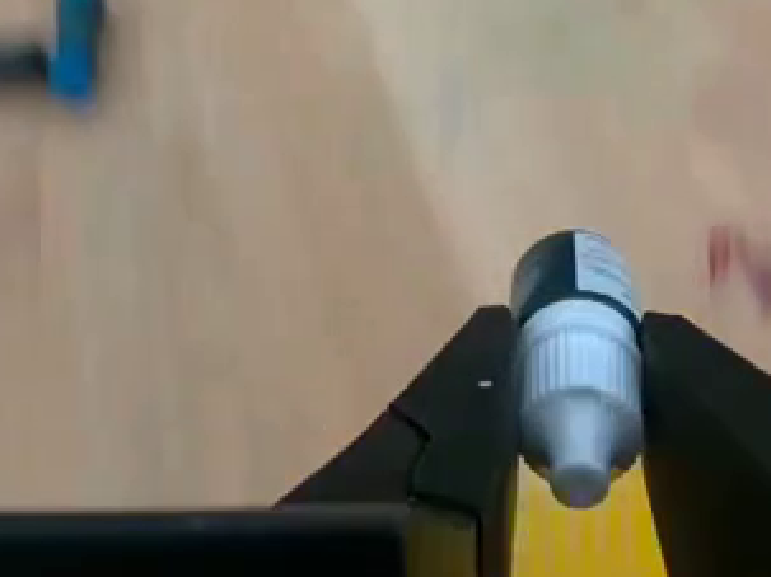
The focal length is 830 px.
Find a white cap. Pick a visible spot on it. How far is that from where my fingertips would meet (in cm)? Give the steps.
Where the fingertips would meet: pixel (573, 341), depth ≈ 10.9 cm
White cap: pixel (571, 336), depth ≈ 10.0 cm
Ahead = object depth − fingertip depth = 10.0 − 10.9 = -0.9 cm
Right of the fingertips ≈ -0.1 cm
Down from the fingertips ≈ -0.2 cm
Straight-line distance = √(ahead² + right² + down²) = √((-0.9)² + (-0.1)² + (-0.2)²) = 0.9 cm
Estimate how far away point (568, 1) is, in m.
0.364
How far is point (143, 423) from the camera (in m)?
0.261
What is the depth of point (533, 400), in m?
0.095
